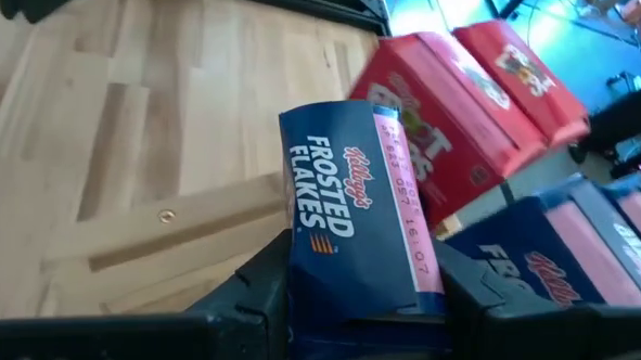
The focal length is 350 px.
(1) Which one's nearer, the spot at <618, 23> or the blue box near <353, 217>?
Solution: blue box near <353, 217>
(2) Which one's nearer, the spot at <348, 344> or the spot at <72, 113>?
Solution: spot at <348, 344>
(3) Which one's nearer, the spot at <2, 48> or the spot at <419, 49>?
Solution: spot at <419, 49>
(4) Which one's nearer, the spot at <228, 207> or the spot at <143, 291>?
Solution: spot at <143, 291>
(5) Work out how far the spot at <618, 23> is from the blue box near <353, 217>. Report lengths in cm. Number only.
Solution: 503.7
